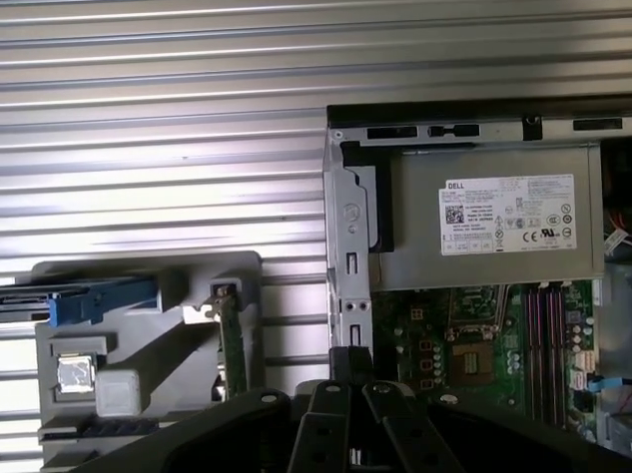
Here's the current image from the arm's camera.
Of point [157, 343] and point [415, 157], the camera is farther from point [157, 343].
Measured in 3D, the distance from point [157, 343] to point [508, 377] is 31 centimetres.
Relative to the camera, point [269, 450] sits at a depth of 11 centimetres.
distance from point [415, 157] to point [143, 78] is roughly 29 centimetres
